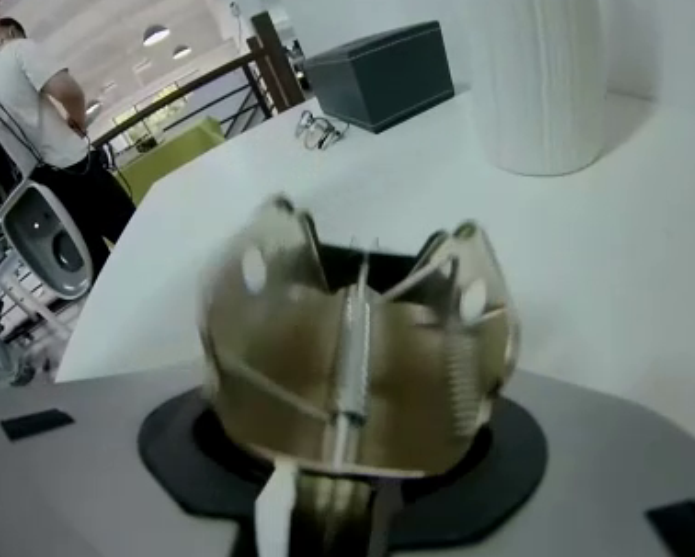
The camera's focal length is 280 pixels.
1. If I'm looking through this camera, how far away is the dark box?
24.9 cm
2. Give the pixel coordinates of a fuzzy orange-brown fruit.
no fuzzy orange-brown fruit in this image
3. Need depth of the surface at (570,203) from the camera.
14.0 cm
